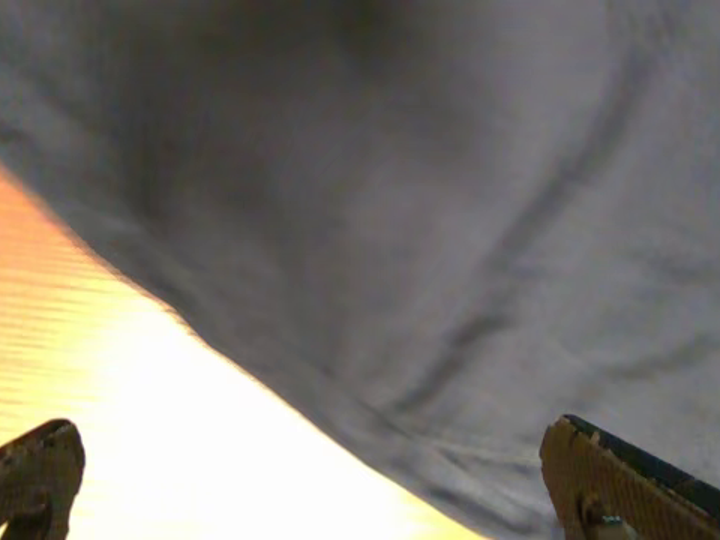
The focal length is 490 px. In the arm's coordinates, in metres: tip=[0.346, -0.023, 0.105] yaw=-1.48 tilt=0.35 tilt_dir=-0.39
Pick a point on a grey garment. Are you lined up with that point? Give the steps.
Grey garment: at (441, 195)
Where the gripper would land: (267, 310)
Offset right in the image ≈ 0.076 m
Offset up in the image ≈ 0.049 m
Image right, in the arm's axes = (cos(yaw), sin(yaw)) = (cos(-1.48), sin(-1.48)) = (0.091, -0.996)
Image up, in the arm's axes = (-sin(yaw), cos(yaw)) = (0.996, 0.091)
Move = offset right · image right + offset up · image up = 0.076 · (0.091, -0.996) + 0.049 · (0.996, 0.091) = (0.056, -0.071) m
Goal = tip + move = (0.346, -0.023) + (0.056, -0.071) = (0.402, -0.094) m
Distance to move = √(0.056² + (-0.071)²) = 0.090 m
Lined up (within 0.02 m)? 0.090 ≥ 0.02, so no
